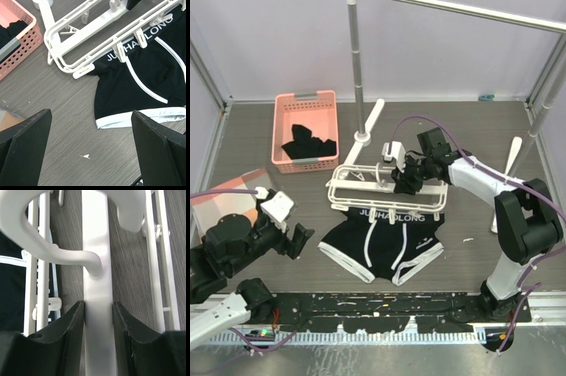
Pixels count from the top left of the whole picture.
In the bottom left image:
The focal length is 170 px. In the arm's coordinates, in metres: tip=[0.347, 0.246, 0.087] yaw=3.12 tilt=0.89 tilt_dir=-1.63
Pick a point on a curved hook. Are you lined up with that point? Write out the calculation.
Curved hook: pixel (28, 232)
Where the gripper would land if lowered straight down: (98, 305)
Gap right in the image ≈ -0.033 m
Gap up in the image ≈ 0.040 m
Image right, in the arm's axes = (cos(yaw), sin(yaw)) = (cos(3.12), sin(3.12)) = (-1.000, 0.022)
Image up, in the arm's axes = (-sin(yaw), cos(yaw)) = (-0.022, -1.000)
Move = gap right × image right + gap up × image up = -0.033 × (-1.000, 0.022) + 0.040 × (-0.022, -1.000) = (0.032, -0.041) m
New position = tip + move = (0.347, 0.246) + (0.032, -0.041) = (0.379, 0.205) m
Distance to move = √(0.032² + (-0.041)²) = 0.052 m
Lined up (within 0.02 m)? 0.052 ≥ 0.02, so no
